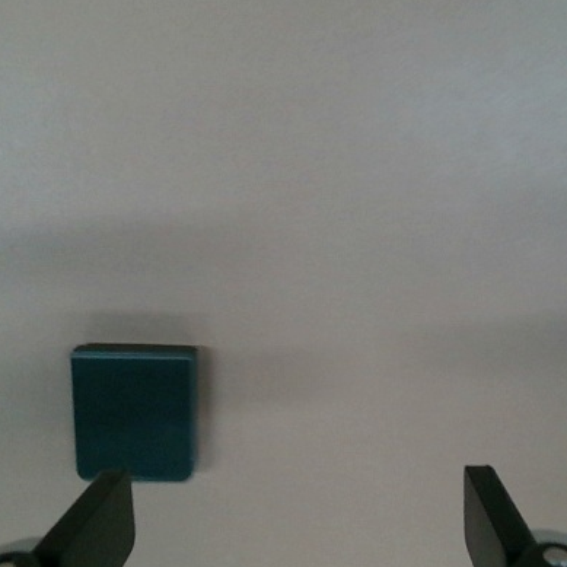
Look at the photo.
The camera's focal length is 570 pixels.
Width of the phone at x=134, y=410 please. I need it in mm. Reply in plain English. Somewhere near 73 millimeters.
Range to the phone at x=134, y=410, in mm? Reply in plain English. I'd estimate 333 millimeters.
